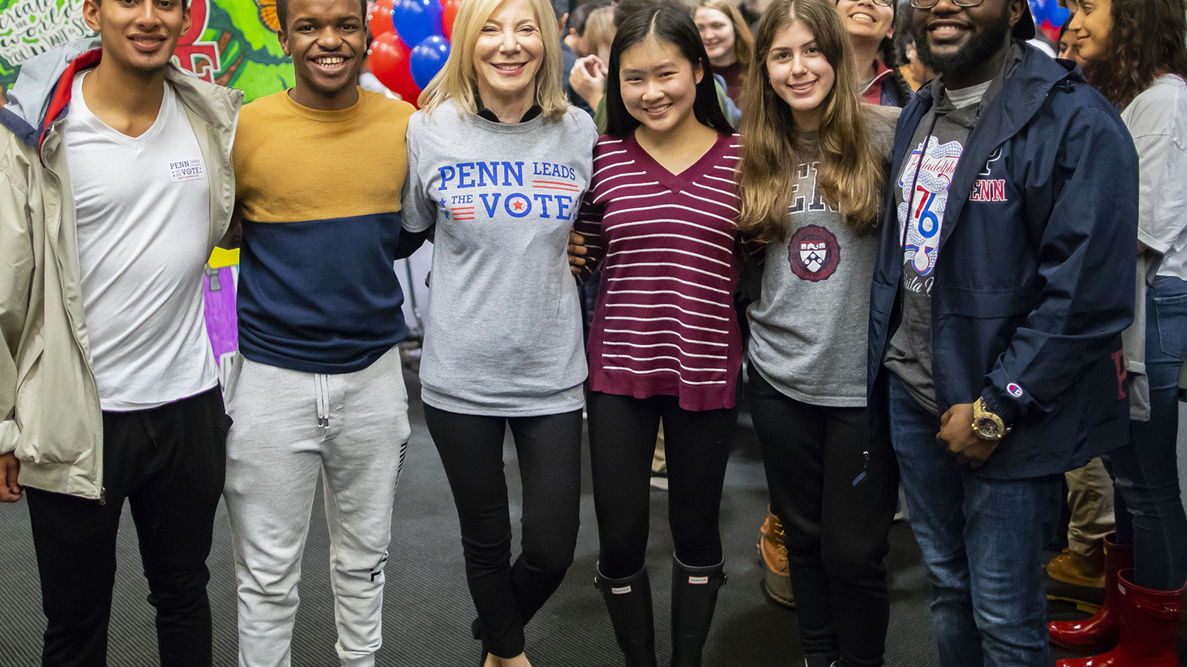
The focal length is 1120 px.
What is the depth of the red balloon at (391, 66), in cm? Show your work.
Opposite edges: (372, 41), (418, 96)
True size ≈ 34.7 cm
Size in the image = √((418 − 372)² + (96 − 41)²) = 72 px
Depth = focal length × true size ÷ size in the image = 1120 × 34.7 ÷ 72 = 539.8 cm
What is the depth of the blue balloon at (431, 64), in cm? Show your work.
Opposite edges: (448, 40), (414, 81)
True size ≈ 24.0 cm
Size in the image = √((448 − 414)² + (81 − 40)²) = 53 px
Depth = focal length × true size ÷ size in the image = 1120 × 24.0 ÷ 53 = 507.2 cm
